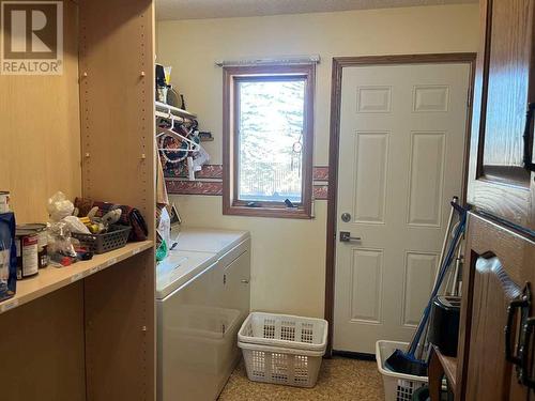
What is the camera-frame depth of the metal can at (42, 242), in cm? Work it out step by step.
Opposite edges: (40, 222), (40, 268)
Physical size parallel to the image plane ≈ 12.9 cm
Size in pixels = 268 - 222 = 46 px
Focal length ≈ 400 px
Depth = focal length · physical size / size in pixels = 400 · 12.9 / 46 = 112.2 cm
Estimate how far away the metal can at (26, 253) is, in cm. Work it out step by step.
Opposite edges: (26, 233), (28, 277)
Physical size parallel to the image plane ≈ 11.5 cm
Size in pixels = √((28 - 26)² + (277 - 233)²) = 44 px
Depth = focal length · physical size / size in pixels = 400 · 11.5 / 44 = 104.5 cm
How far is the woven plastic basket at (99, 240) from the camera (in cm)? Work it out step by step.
Opposite edges: (75, 239), (130, 227)
Physical size parallel to the image plane ≈ 18.4 cm
Size in pixels = √((130 - 75)² + (239 - 227)²) = 56 px
Depth = focal length · physical size / size in pixels = 400 · 18.4 / 56 = 131.4 cm
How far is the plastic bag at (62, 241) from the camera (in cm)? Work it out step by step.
Opposite edges: (57, 222), (65, 266)
Physical size parallel to the image plane ≈ 13.6 cm
Size in pixels = √((65 - 57)² + (266 - 222)²) = 45 px
Depth = focal length · physical size / size in pixels = 400 · 13.6 / 45 = 120.9 cm
